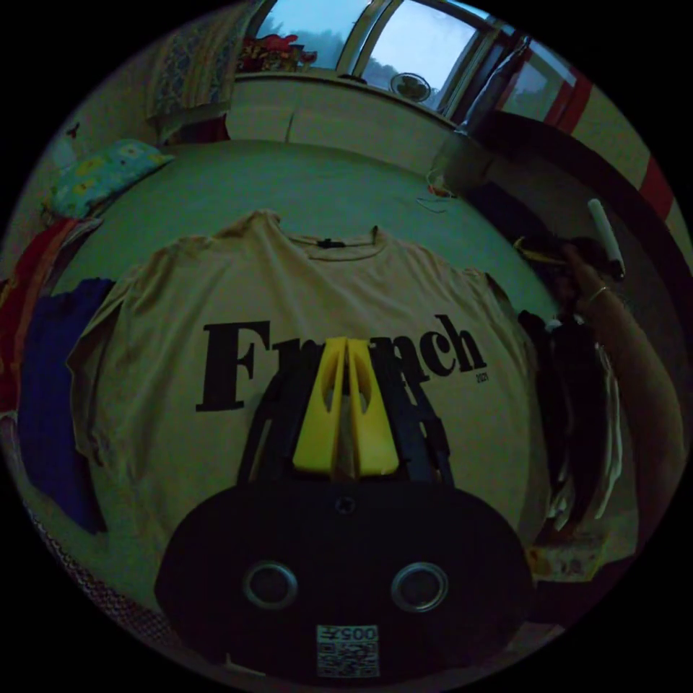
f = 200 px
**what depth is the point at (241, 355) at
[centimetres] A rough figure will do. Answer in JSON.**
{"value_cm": 24}

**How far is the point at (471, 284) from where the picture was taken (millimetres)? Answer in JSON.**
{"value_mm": 458}

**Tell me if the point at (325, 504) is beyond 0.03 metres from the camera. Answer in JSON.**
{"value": true}

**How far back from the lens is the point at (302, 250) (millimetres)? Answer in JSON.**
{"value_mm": 335}

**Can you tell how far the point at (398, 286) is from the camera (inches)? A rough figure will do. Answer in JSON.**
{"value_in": 14}

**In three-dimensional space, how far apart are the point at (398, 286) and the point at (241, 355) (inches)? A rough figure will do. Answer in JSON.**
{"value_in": 11}

